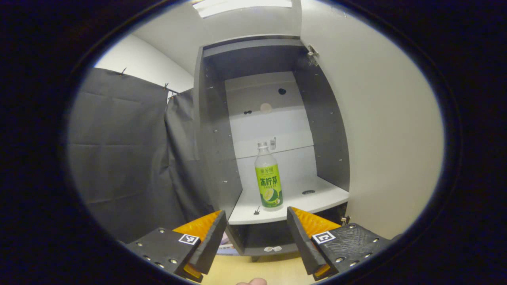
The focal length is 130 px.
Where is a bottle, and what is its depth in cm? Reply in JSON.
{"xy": [266, 165], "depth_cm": 32.6}
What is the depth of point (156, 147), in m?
0.832
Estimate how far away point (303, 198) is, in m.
0.371
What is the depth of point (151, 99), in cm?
84.9
